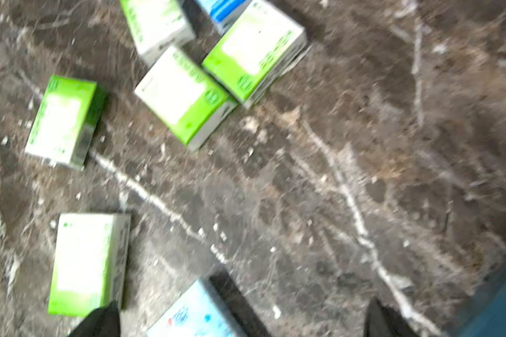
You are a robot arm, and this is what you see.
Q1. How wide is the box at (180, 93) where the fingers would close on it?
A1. 5.2 centimeters.

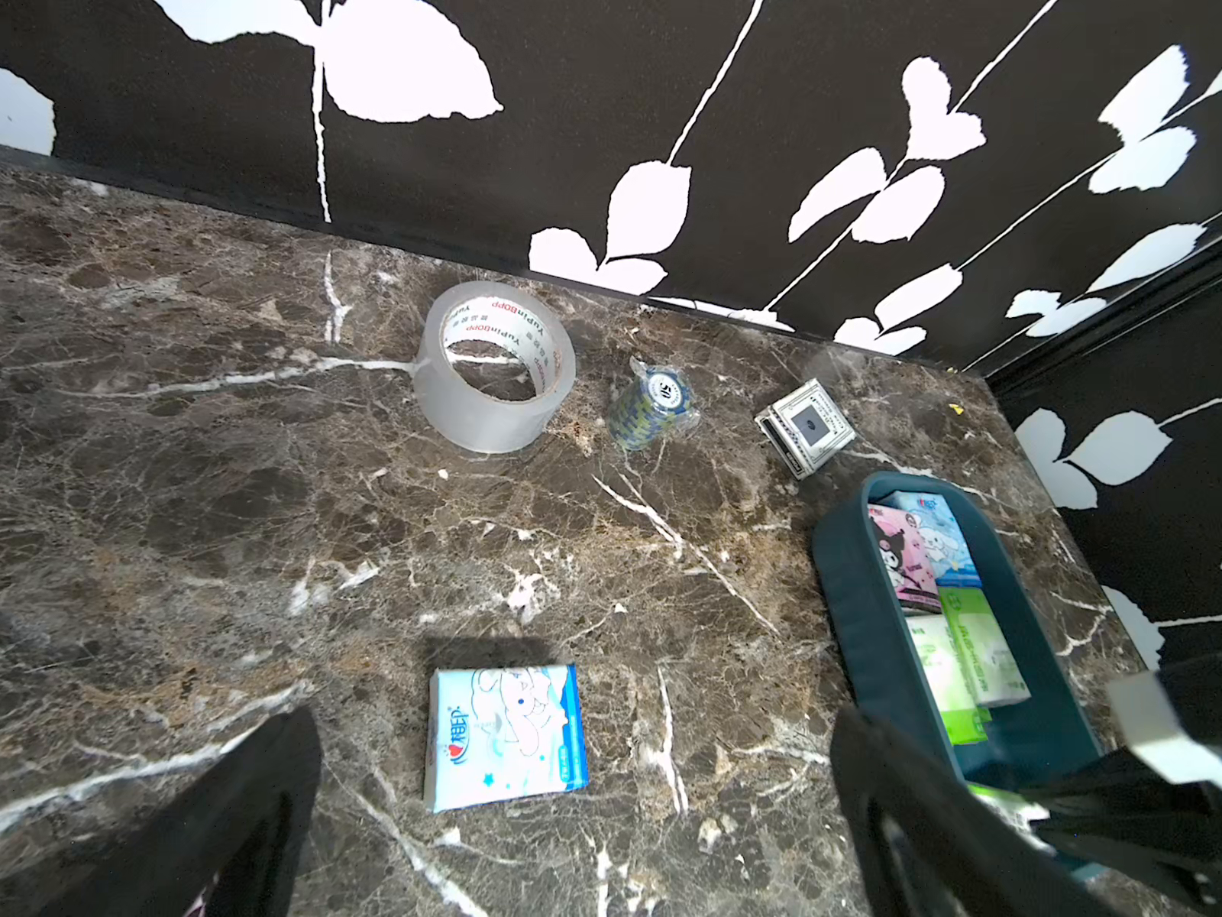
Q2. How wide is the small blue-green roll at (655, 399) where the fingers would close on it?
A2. 3.9 centimeters.

